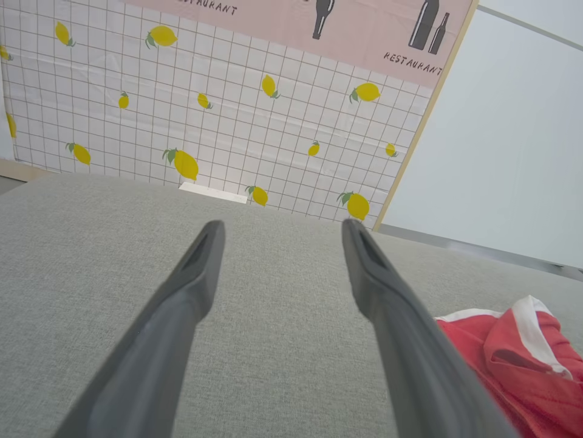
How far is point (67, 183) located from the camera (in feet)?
1.327

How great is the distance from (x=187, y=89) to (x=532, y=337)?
0.894 meters

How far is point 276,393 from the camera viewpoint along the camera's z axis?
219mm

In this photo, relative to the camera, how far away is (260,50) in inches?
30.98

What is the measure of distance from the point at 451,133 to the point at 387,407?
1059 millimetres

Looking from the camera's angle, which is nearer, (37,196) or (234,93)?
(37,196)

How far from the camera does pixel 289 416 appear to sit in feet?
0.685

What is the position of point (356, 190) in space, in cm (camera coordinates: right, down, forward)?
(21.3, -9.6, 99.4)

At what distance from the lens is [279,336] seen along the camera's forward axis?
10.23 inches

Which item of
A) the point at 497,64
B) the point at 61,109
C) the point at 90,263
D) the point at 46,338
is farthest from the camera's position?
the point at 497,64

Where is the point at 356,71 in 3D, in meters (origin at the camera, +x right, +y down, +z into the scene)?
(0.181, -0.415, 0.826)

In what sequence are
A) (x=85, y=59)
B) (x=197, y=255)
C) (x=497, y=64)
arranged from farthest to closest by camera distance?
1. (x=497, y=64)
2. (x=85, y=59)
3. (x=197, y=255)

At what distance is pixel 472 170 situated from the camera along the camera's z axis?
1.136m

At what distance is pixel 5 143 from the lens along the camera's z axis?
34.02 inches

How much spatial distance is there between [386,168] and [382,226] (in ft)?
1.113

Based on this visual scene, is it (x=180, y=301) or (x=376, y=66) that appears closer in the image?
(x=180, y=301)

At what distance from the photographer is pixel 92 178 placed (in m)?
0.428

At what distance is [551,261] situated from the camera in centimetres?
137.2

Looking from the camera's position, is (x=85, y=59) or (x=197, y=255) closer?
(x=197, y=255)

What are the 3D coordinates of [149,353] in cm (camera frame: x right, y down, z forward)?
(-3.0, 2.8, 6.0)

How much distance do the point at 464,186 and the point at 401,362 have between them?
4.205 feet

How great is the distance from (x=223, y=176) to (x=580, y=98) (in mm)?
1254

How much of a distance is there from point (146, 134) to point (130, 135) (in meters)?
0.050
